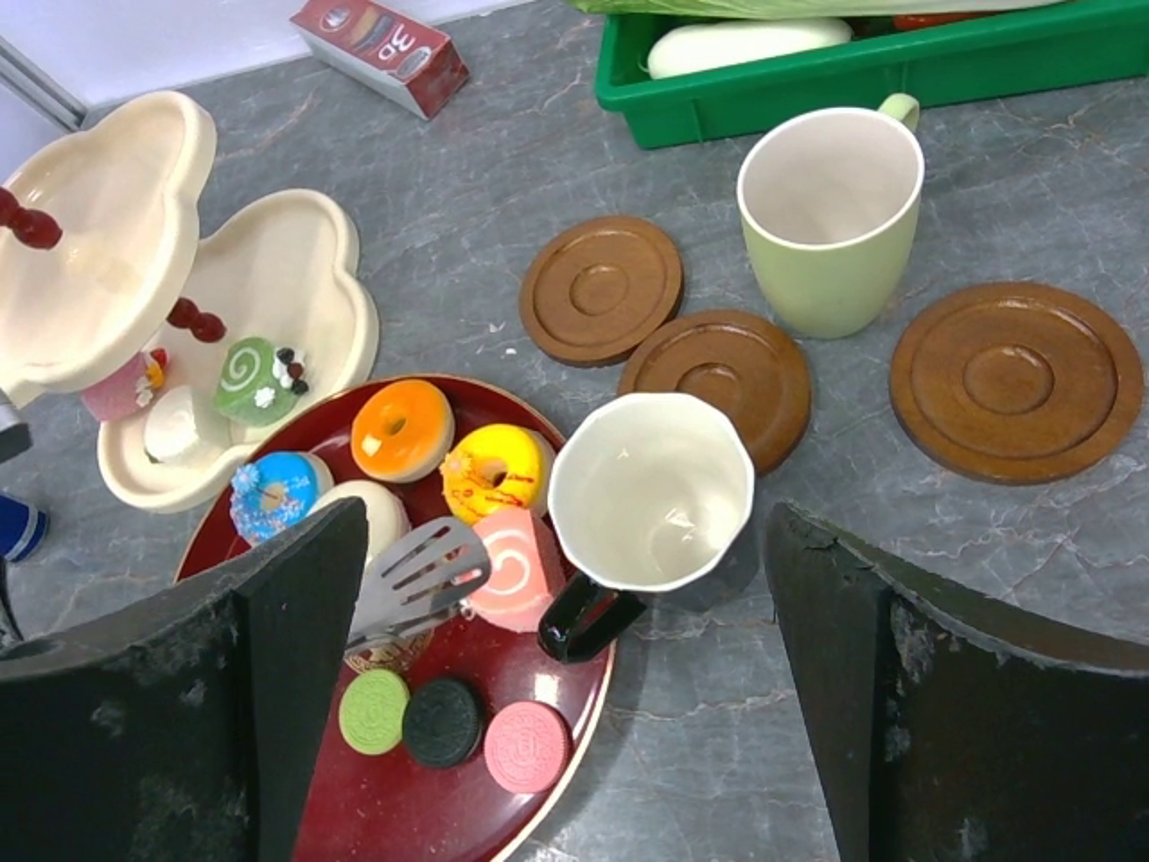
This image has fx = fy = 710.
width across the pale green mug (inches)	2.9
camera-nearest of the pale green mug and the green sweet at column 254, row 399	pale green mug
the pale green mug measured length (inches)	4.4
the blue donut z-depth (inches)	17.6
